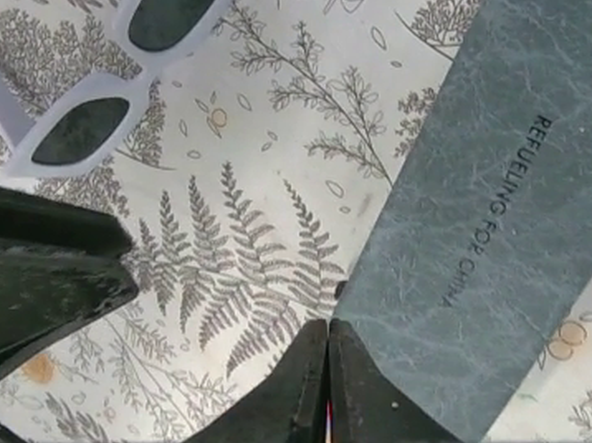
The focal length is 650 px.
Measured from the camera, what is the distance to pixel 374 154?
0.248 meters

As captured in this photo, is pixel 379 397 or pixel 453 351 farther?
pixel 453 351

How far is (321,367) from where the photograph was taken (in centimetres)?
11.0

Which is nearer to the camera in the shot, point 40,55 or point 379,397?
point 379,397

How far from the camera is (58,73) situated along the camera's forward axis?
311mm

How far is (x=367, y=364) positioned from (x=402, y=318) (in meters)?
0.104

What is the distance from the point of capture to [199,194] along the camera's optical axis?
290 millimetres

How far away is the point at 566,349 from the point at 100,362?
23.5cm

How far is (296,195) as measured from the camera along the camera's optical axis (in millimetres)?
267

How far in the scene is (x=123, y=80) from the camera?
0.880 feet

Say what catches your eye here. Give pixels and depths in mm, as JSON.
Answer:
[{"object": "whitish sunglasses", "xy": [136, 40], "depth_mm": 246}]

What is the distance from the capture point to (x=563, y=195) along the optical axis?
7.24 inches

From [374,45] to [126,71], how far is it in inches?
4.59

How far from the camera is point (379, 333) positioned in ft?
0.707

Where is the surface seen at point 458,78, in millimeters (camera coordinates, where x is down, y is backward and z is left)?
(-41, -186, -47)

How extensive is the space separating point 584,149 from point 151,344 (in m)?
0.228

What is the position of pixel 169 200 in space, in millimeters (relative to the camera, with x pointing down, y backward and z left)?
(-9, -299, 57)

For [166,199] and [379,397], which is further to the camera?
[166,199]
